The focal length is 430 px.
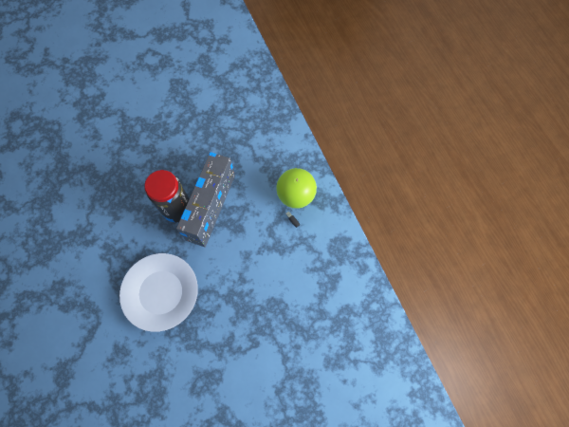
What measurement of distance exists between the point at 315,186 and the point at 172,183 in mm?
275

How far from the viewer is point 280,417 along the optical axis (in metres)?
0.77

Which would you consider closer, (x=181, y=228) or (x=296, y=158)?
(x=181, y=228)

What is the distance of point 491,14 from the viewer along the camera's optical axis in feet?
7.18

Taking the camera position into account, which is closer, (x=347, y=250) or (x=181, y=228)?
(x=181, y=228)

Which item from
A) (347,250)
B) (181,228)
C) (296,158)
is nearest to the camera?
(181,228)

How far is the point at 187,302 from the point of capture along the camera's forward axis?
0.82 m

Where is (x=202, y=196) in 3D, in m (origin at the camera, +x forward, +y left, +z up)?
(0.814, 0.155, 0.031)

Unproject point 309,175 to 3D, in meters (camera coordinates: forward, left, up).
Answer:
(0.854, -0.050, 0.076)

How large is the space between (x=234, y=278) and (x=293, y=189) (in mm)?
210

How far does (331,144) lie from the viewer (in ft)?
6.40

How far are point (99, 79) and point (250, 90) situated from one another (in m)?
0.35

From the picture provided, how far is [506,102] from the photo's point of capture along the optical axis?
6.631ft

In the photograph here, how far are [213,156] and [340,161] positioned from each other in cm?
115.4

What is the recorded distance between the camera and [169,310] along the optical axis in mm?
826

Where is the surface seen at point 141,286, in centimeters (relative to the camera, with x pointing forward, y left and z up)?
(84.1, 27.9, -14.1)

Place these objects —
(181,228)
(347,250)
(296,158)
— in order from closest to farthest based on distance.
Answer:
(181,228) < (347,250) < (296,158)

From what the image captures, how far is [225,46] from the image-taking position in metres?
1.03

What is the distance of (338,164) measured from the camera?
75.50 inches

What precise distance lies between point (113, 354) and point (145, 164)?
390 mm

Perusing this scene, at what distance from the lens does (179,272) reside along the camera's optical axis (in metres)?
0.84

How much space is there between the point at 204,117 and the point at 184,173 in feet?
0.46
